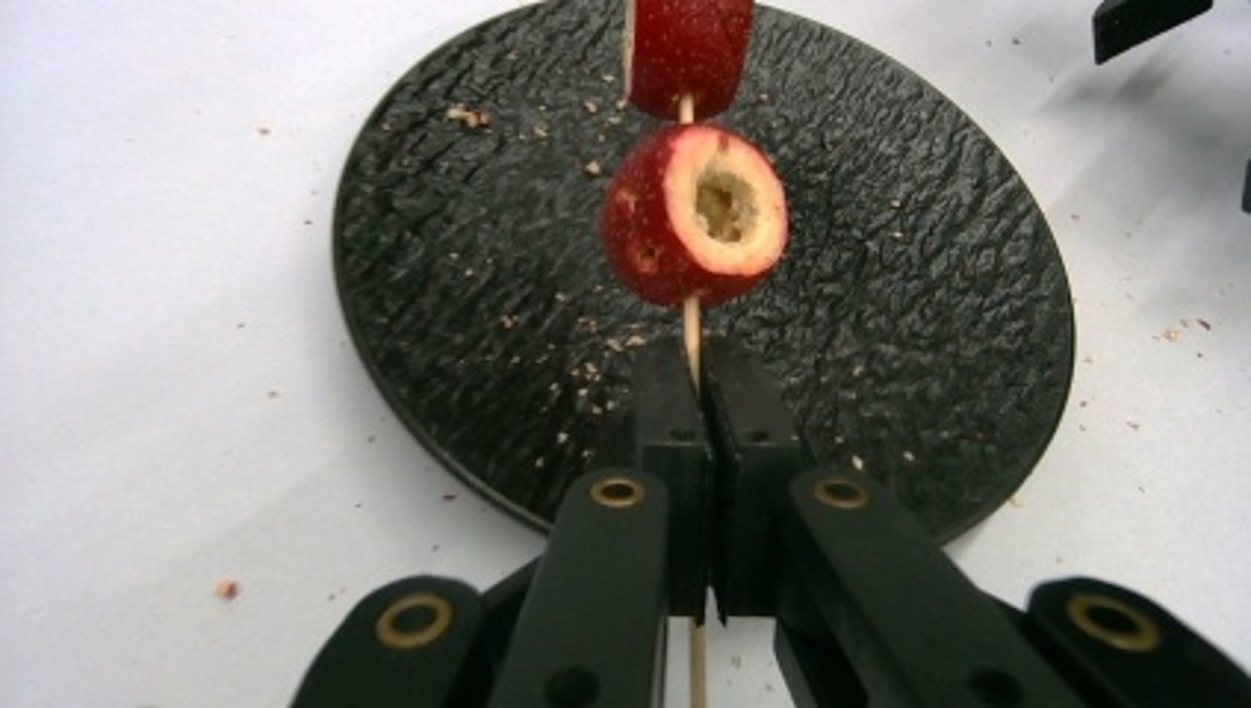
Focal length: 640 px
(1) From this view, does the cored red fruit near (691, 219) appear narrower than 5.1 cm? Return JSON.
Solution: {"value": true}
(2) For the cored red fruit near (691, 219), the stationary target, which direction must the black textured plate near (904, 323) be moved horizontally in the image? Return JSON.
Solution: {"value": "left"}
(3) Can you tell whether the cored red fruit near (691, 219) is farther from the camera or closer to it than the black textured plate near (904, 323)? Return JSON.
Solution: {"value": "closer"}
